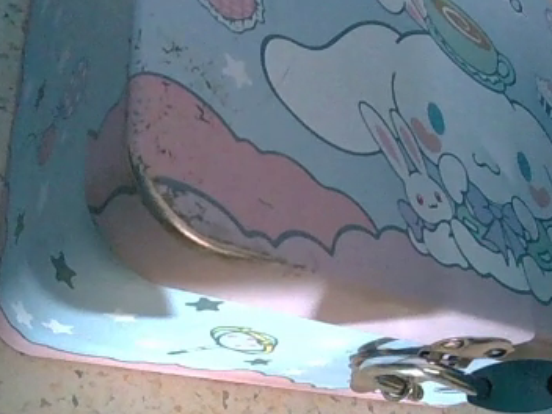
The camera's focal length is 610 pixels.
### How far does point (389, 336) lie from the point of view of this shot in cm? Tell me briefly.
The z-distance from the camera to point (389, 336) is 12.0 centimetres.

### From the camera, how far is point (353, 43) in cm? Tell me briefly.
Seen from the camera, point (353, 43) lies at a depth of 12.7 centimetres.

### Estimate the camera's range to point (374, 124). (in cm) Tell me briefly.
The camera sees point (374, 124) at a depth of 12.0 centimetres.

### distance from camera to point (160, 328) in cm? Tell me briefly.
From the viewpoint of this photo, point (160, 328) is 11.4 centimetres away.

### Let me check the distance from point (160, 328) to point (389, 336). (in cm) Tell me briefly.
The straight-line distance between point (160, 328) and point (389, 336) is 4.5 centimetres.

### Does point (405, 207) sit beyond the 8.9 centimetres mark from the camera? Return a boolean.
true

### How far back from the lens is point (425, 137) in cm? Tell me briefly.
Seen from the camera, point (425, 137) lies at a depth of 13.1 centimetres.

